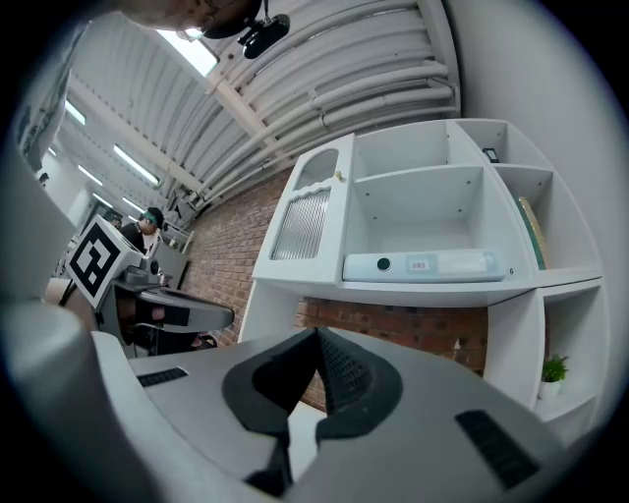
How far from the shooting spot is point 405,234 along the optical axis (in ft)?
1.837

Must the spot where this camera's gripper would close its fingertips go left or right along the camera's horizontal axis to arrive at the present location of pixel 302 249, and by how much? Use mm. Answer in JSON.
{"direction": "left", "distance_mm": 35}

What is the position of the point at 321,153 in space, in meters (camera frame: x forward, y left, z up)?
(0.665, -0.023, 0.475)

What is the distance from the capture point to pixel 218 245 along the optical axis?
176.7 cm

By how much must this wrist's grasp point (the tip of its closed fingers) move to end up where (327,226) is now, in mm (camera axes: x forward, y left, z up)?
(280, -35, 113)

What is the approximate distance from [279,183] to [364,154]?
1171 millimetres

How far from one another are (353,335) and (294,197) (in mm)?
544

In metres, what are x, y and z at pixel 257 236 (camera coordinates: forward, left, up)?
(1.306, 0.543, 0.118)

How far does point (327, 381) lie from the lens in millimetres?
86

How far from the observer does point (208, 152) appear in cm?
204.3

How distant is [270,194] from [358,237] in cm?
140.5

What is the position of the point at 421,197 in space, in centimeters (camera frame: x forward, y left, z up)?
(44.0, -36.1, 17.8)

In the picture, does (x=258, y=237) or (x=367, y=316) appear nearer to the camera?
(x=367, y=316)

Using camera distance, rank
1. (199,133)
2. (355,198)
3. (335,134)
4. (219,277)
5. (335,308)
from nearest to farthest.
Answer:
(355,198) → (335,308) → (335,134) → (219,277) → (199,133)

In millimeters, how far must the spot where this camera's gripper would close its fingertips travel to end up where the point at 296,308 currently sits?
612

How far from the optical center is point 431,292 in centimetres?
23.1

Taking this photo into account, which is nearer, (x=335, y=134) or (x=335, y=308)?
(x=335, y=308)

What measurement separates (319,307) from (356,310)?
0.175m

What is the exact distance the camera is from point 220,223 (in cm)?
210.2

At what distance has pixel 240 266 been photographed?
124.5 cm

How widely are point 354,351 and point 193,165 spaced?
394.8 centimetres

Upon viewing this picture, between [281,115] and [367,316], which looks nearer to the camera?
[367,316]

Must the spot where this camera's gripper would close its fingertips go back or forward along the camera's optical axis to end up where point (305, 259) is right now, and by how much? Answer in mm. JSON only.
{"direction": "forward", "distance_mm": 277}

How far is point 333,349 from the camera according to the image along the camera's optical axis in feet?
0.275

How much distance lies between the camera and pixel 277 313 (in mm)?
567

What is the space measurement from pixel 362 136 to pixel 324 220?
53.4 centimetres

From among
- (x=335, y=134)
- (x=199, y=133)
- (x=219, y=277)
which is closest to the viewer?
(x=335, y=134)
